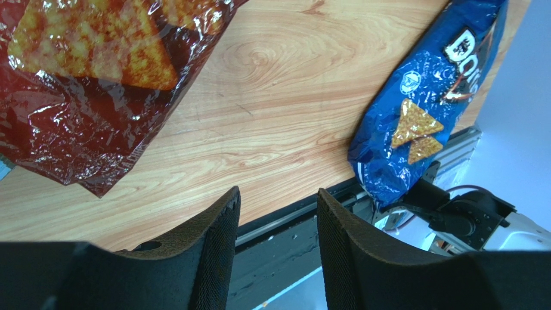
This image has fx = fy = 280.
### I want the depth gap: how far behind the spot at pixel (149,86) is the spot at pixel (467,24)? Write numbers in words.
eighteen centimetres

